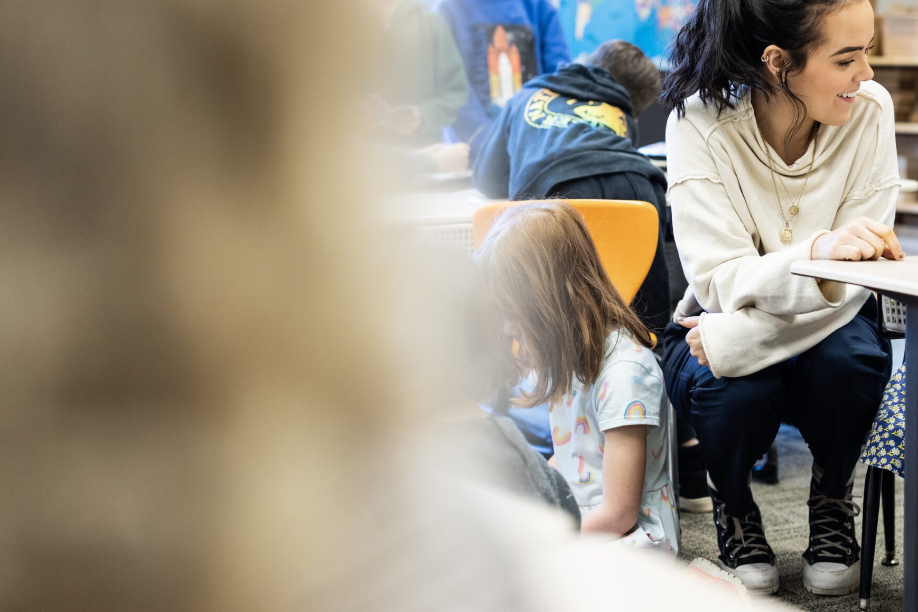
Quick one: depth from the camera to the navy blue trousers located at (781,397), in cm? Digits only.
298.4

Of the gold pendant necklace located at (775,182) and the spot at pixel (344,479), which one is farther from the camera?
gold pendant necklace located at (775,182)

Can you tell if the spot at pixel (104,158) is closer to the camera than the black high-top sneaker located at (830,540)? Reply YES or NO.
YES

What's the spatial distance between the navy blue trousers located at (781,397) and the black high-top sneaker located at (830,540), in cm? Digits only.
33.2

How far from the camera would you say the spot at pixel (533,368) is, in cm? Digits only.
292.2

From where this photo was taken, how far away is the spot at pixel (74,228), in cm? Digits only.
126.3

